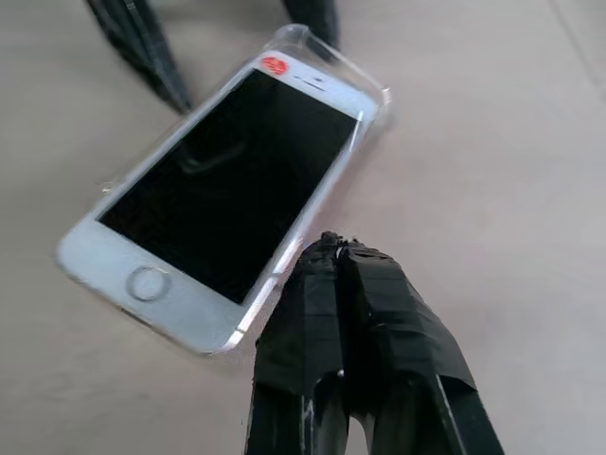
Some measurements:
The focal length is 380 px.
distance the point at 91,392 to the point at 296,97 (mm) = 126
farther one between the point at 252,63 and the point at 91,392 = point at 252,63
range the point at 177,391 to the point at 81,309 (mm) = 37
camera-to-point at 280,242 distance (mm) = 124
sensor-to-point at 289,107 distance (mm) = 152
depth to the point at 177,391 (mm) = 105
